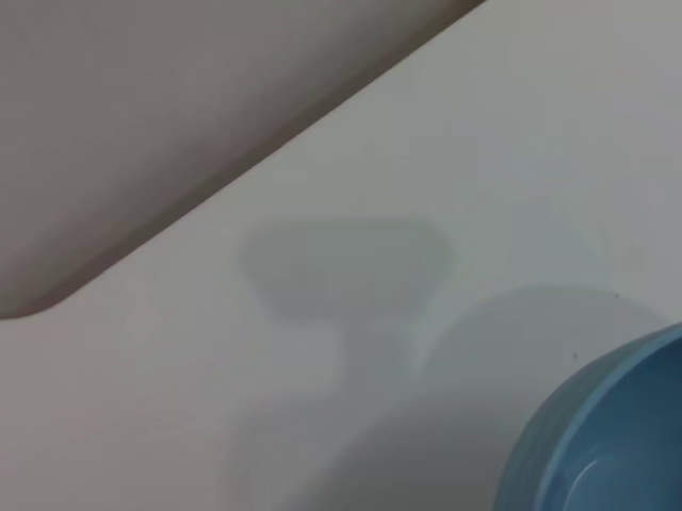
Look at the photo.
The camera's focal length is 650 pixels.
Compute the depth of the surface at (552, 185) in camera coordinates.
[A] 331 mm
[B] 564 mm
A
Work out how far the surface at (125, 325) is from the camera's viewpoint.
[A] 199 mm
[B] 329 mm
B
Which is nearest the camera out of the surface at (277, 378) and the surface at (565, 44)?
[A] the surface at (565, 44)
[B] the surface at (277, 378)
B
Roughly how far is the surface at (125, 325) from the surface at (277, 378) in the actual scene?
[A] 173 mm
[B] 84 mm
B
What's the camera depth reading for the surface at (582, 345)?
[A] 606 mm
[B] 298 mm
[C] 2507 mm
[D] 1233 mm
B
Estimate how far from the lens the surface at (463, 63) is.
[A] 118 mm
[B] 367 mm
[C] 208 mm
B
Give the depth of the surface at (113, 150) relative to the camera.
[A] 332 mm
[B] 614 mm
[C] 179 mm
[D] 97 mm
A
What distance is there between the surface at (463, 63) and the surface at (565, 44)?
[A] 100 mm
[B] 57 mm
B
